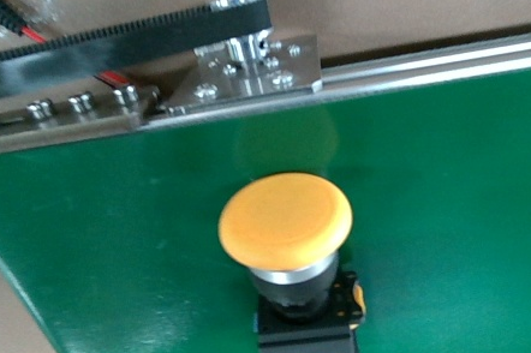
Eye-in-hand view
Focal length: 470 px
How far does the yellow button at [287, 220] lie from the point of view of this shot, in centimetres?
14.1 centimetres
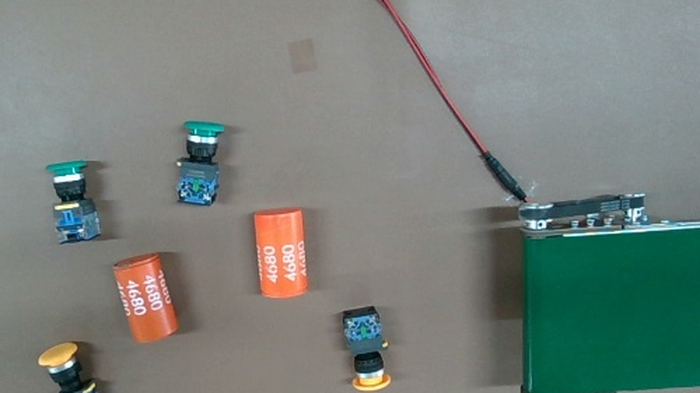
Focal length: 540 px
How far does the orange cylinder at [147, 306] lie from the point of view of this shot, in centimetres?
52.2 centimetres
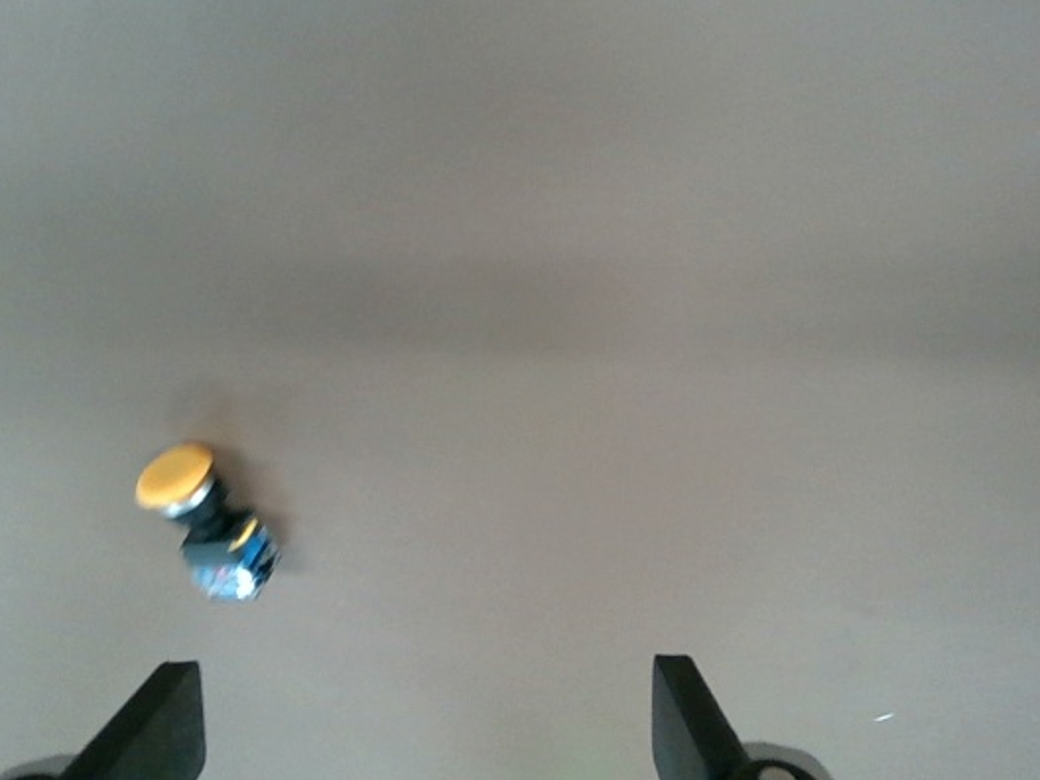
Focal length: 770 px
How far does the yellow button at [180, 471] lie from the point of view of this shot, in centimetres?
37.9 centimetres
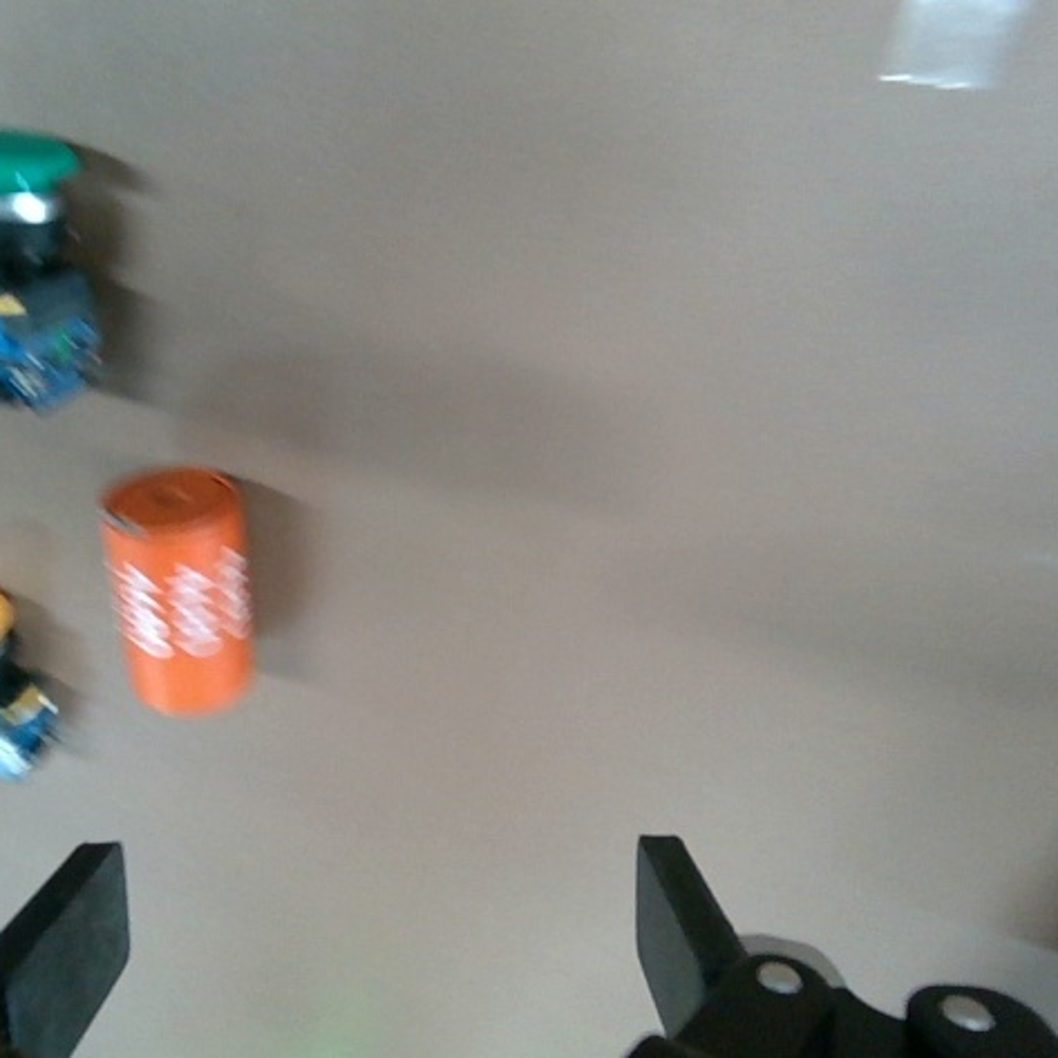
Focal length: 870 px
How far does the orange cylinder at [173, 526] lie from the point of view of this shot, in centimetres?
28.0 centimetres
